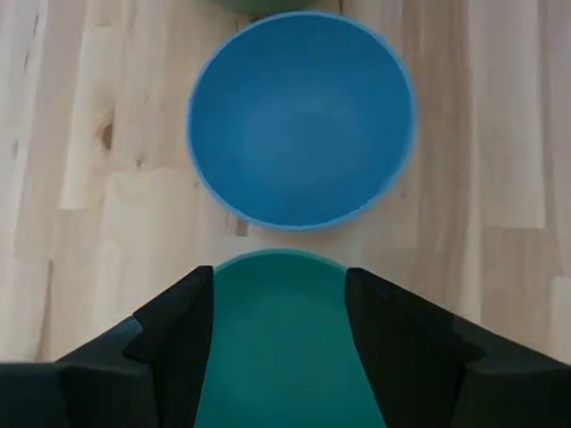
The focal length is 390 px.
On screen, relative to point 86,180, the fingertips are lower.
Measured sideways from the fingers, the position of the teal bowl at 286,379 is 1.8cm right.
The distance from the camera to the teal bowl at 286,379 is 28.8cm.
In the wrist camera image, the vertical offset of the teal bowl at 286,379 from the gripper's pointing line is 15.7cm down.
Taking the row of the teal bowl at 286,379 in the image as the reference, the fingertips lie above it.
